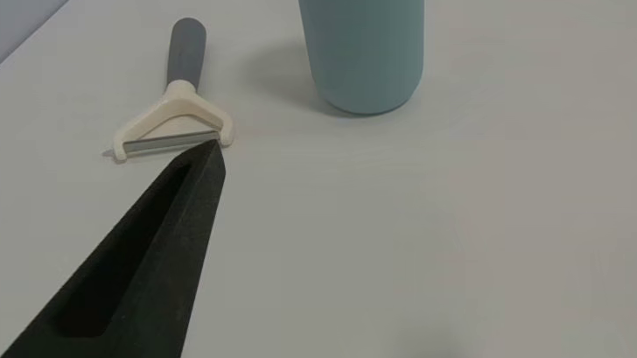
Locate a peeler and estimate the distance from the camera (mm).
(176, 101), 354 mm
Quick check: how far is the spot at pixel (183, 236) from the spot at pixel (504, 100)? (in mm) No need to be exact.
~276 mm
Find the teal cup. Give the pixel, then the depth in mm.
(360, 1), 285 mm
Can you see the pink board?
no
